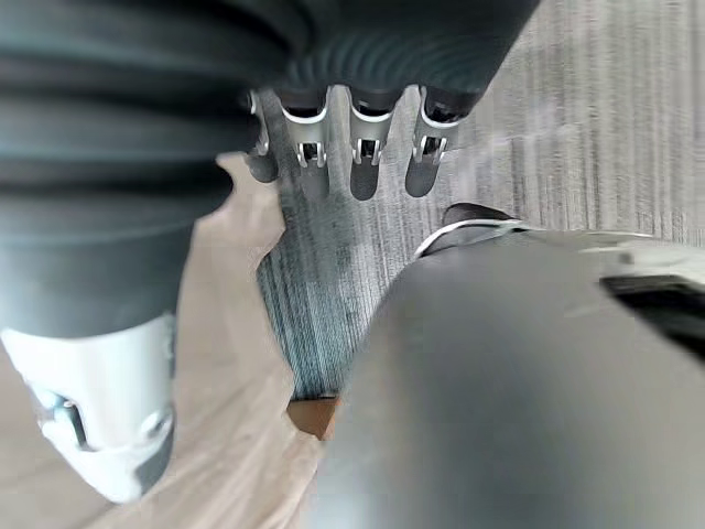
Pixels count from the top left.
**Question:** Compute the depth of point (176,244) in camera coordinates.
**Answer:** About 6.1 centimetres.

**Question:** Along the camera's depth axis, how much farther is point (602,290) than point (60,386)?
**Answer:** I'd say 3.7 centimetres.

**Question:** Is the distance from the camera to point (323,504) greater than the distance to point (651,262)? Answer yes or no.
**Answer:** no

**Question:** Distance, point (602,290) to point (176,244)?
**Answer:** It's about 11.5 centimetres.

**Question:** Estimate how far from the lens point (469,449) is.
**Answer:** Close to 6.9 centimetres.

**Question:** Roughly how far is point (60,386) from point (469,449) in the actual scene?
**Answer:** About 8.1 centimetres.

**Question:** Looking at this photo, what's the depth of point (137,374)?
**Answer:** Maybe 6.7 centimetres.

